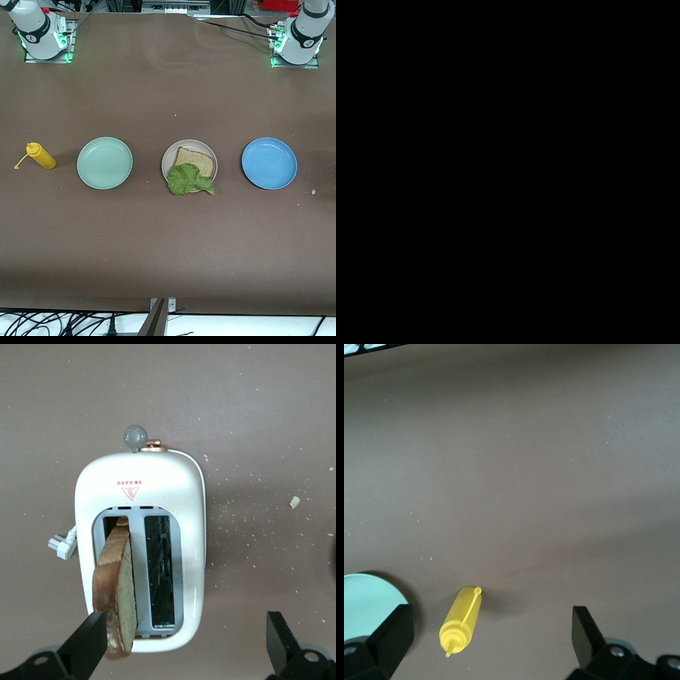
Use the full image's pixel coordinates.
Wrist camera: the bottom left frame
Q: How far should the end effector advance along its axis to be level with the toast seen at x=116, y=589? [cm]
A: 5.3 centimetres
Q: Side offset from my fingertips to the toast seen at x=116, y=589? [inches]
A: left 2.4 inches
